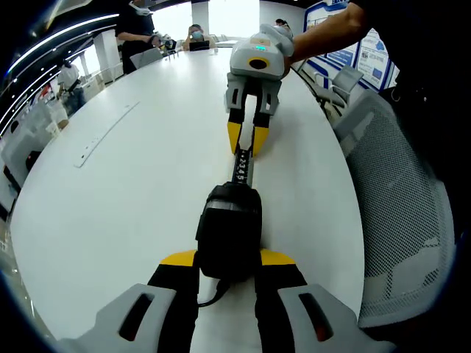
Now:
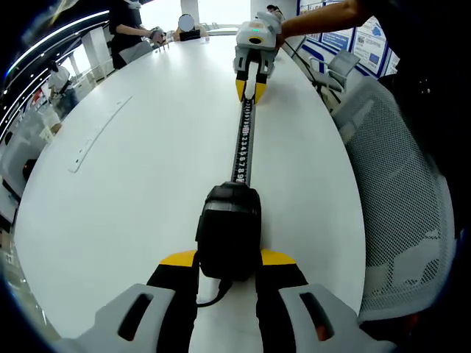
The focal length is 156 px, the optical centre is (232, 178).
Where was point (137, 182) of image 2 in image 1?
[142, 182]
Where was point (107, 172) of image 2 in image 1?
[112, 171]
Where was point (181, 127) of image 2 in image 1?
[188, 133]
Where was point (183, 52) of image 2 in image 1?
[192, 62]
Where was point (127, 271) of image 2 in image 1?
[125, 267]
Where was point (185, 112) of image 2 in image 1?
[192, 120]
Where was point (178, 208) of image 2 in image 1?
[181, 209]
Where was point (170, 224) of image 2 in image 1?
[172, 224]
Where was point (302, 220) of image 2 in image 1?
[301, 226]
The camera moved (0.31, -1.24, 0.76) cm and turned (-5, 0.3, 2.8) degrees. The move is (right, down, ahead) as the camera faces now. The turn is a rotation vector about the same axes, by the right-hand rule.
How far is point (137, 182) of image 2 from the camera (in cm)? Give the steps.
In image 1: (142, 182)
Lens distortion: too large to triangulate
Depth ≈ 21.6 cm
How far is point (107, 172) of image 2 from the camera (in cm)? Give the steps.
In image 1: (112, 171)
Lens distortion: too large to triangulate
Depth ≈ 22.8 cm
